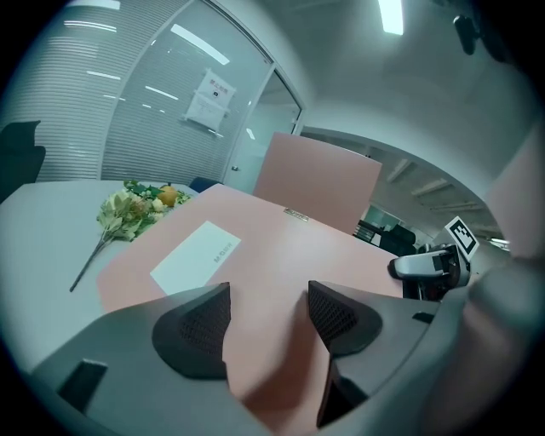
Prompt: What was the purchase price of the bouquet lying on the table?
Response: The price of the bouquet cannot be determined from the photo.

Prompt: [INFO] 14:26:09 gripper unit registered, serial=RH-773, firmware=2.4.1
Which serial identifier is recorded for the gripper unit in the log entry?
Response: The recorded serial identifier is RH-773.

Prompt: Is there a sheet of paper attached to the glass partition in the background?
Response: Yes, there is.

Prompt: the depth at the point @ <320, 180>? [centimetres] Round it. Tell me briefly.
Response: About 24 cm.

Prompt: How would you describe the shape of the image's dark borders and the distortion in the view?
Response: The image has dark, rounded corners and the curved distortion typical of a wide-angle fisheye lens.

